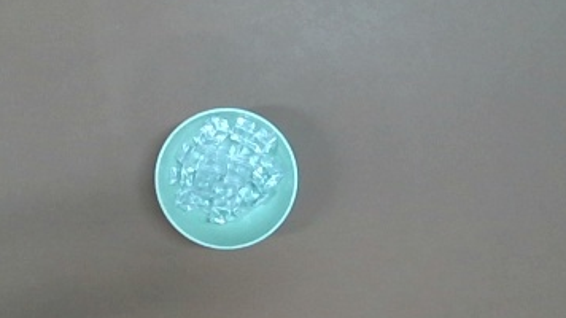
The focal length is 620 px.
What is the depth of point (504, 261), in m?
0.658
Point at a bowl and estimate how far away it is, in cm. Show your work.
Position in the image: (286, 207)
Edges: (155, 179), (298, 179)
Apparent size = 298 - 155 = 143 px
Physical size: about 13.8 cm
Depth = focal length * physical size / apparent size = 620 * 13.8 / 143 = 59.8 cm
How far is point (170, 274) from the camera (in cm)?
65.0
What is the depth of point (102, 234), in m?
0.641
